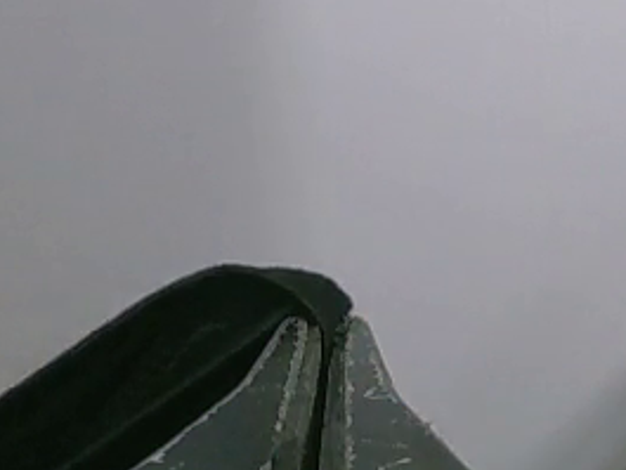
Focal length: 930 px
Operator: In this picture, how far from the camera is point (327, 343)? Report lengths in centimetres. Digits only.
Robot: 13.1
Operator: How far away does point (124, 223) sit from the point where this was shot? Report lengths in centimetres. Digits only.
Robot: 83.1
Operator: Point (206, 454) is how far from point (145, 29)? Report lengths in centimetres. Digits only.
Robot: 72.3
Operator: How far from point (405, 183) is point (124, 223)? Report lengths in centimetres. Digits only.
Robot: 25.8
Operator: How much more remote from the camera is point (145, 29) than point (206, 454)? Report lengths in centimetres. Digits only.
Robot: 68.5
Operator: Estimate how far from the lens point (405, 183) is. Report lengths in centimetres. Digits only.
Robot: 74.7
